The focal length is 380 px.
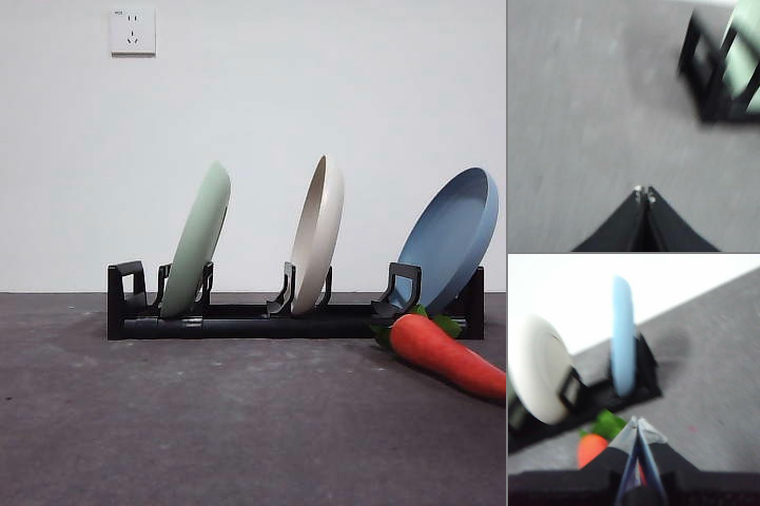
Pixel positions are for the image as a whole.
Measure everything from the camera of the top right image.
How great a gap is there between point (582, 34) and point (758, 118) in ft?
0.93

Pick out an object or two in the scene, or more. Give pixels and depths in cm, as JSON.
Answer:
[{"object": "rack", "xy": [723, 88], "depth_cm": 40.2}]

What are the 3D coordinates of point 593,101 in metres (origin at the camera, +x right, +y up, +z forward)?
(-0.044, 0.027, 0.426)

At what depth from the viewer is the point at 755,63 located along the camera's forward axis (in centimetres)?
42.3

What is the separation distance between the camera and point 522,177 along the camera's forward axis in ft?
1.04

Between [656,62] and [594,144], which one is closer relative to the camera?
[594,144]

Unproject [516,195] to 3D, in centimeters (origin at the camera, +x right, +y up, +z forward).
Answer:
(-9.1, -5.3, 30.1)

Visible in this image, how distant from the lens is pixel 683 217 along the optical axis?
31.1cm

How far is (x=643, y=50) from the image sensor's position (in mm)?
563

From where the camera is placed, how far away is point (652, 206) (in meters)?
0.11

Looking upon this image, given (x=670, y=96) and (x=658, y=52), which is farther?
(x=658, y=52)

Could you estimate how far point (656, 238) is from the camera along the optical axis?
0.10 m

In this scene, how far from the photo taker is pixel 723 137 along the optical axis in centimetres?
41.1

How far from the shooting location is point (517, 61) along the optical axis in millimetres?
470

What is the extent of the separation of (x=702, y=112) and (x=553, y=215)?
20.9 centimetres

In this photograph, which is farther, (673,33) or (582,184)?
(673,33)

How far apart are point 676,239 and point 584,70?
0.41 metres

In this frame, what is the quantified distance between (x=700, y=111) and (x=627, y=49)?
0.17 m
